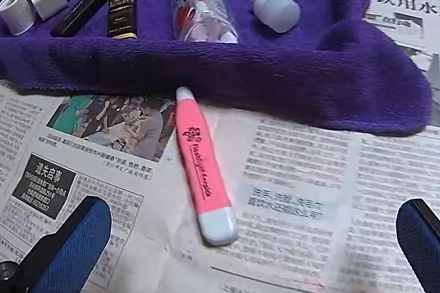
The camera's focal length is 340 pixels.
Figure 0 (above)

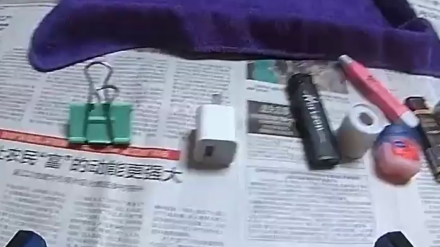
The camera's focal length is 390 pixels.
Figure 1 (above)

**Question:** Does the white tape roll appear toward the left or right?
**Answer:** right

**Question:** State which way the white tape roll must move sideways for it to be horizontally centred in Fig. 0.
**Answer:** right

